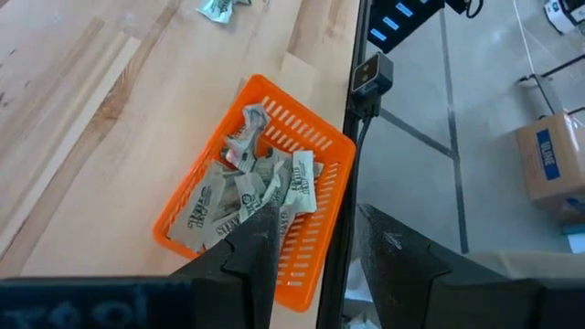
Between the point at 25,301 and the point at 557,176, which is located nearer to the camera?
the point at 25,301

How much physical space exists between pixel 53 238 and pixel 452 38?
3161 millimetres

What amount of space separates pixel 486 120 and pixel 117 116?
2.830 metres

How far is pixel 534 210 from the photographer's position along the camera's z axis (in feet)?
7.590

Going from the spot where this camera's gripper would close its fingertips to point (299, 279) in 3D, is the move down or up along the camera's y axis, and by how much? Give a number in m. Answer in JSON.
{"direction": "down", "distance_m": 0.063}

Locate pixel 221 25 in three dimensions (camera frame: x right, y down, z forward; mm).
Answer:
(-78, -153, 318)

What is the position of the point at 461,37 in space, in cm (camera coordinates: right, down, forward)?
(157.1, -122.0, 276.4)

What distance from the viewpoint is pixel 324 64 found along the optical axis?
381mm

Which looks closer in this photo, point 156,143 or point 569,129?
point 156,143

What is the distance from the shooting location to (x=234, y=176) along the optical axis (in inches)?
10.01

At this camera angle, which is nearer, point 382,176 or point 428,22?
point 382,176

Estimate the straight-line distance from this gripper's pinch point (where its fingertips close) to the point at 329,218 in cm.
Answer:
12.7

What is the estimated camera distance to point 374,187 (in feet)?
4.960

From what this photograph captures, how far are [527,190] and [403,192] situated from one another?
1422 millimetres

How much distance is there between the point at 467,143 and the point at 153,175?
237.1 centimetres

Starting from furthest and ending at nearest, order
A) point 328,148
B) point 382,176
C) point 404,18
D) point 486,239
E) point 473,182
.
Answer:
point 473,182
point 486,239
point 382,176
point 404,18
point 328,148

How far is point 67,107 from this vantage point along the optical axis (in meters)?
0.218

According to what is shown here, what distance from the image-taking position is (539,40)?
12.228 ft

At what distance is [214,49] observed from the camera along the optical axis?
0.302 m

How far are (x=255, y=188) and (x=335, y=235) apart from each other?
0.336 ft

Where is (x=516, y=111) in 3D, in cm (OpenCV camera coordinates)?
(213.5, -53.2, 281.2)

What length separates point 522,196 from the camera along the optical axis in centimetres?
228.9

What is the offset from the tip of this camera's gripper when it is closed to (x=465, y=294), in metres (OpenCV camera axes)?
(0.019, 0.003, -0.059)

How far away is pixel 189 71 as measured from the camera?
0.917 feet

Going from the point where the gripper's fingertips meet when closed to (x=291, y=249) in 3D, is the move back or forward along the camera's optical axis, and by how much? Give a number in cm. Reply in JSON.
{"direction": "forward", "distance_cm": 13.4}

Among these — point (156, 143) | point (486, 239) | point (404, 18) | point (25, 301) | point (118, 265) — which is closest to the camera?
point (25, 301)

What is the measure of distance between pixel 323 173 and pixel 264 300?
212 mm
